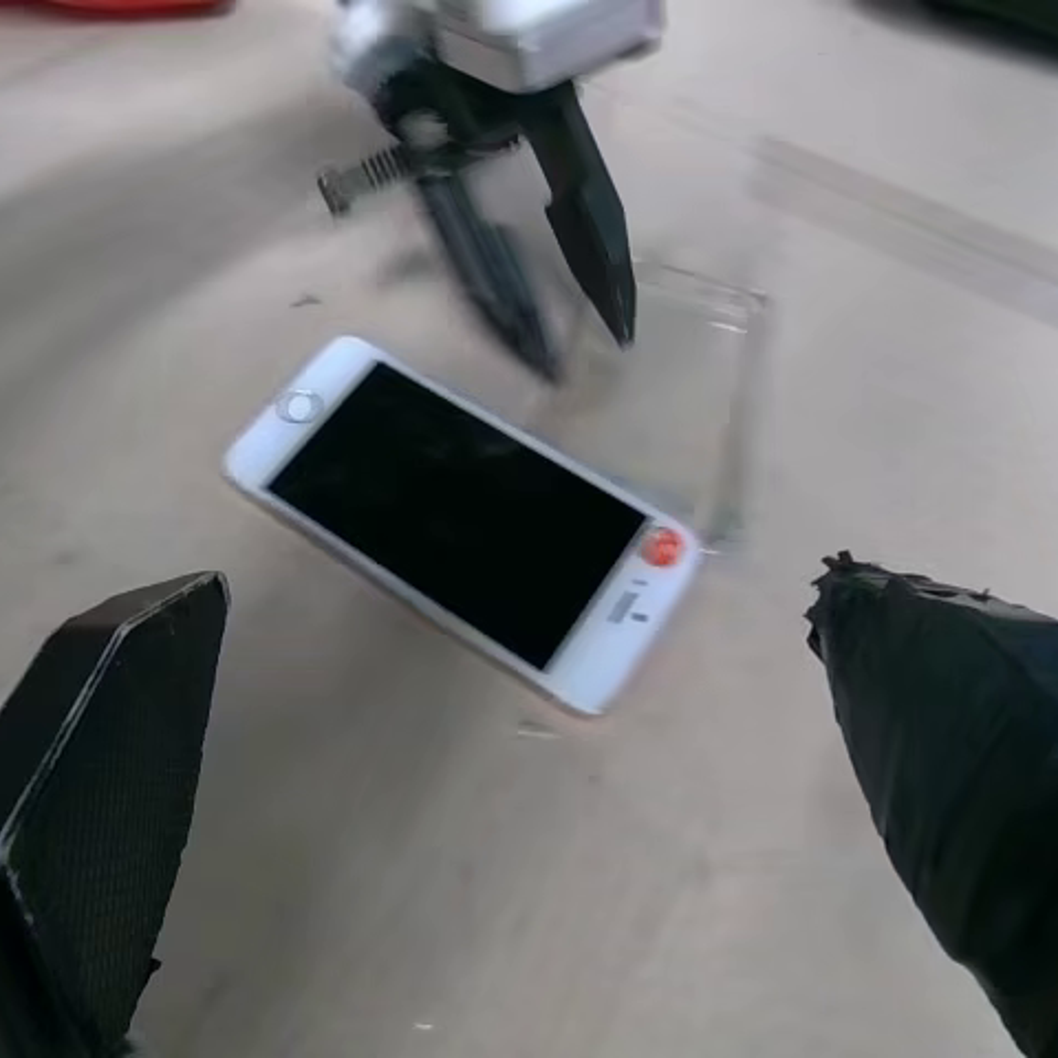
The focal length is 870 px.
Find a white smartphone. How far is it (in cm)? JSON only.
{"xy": [488, 530], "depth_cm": 23.3}
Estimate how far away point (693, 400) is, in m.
0.273
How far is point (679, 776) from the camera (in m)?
0.196
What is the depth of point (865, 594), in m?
0.092
